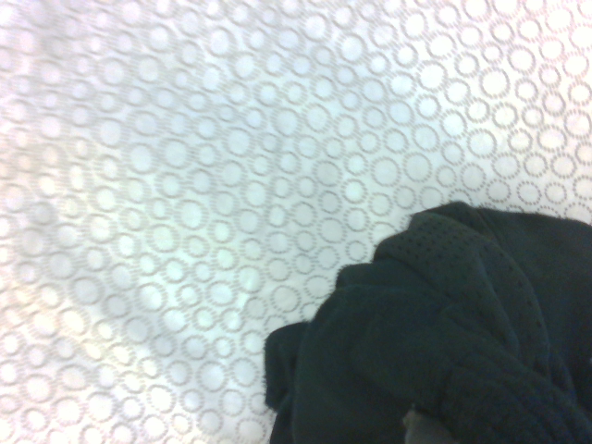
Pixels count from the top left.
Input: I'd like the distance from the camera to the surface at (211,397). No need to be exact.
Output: roughly 0.33 metres
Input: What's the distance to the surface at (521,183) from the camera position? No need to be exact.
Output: roughly 0.34 metres
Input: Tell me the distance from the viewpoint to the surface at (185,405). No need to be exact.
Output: roughly 0.33 metres
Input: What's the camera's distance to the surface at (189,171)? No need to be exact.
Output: roughly 0.34 metres
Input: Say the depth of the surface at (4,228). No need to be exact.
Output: roughly 0.34 metres
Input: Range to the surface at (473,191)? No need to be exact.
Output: roughly 0.34 metres
